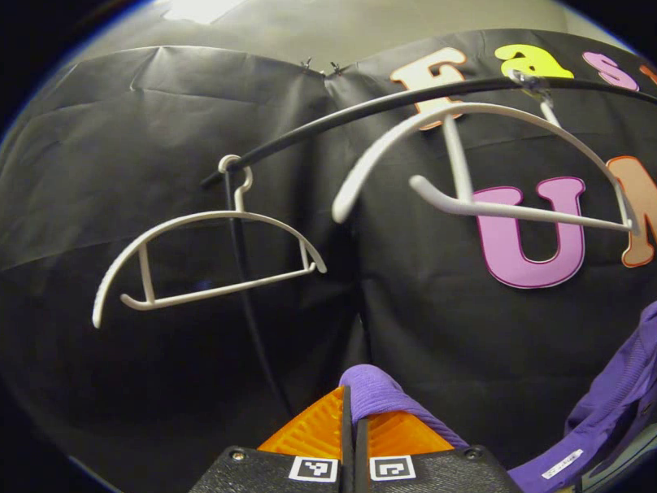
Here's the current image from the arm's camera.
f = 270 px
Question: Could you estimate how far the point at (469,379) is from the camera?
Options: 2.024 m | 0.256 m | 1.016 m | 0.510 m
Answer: 0.510 m

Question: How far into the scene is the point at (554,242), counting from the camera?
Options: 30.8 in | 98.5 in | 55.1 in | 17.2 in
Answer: 17.2 in

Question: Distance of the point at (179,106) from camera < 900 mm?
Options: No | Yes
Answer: Yes

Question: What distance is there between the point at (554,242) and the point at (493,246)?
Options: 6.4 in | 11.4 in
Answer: 6.4 in

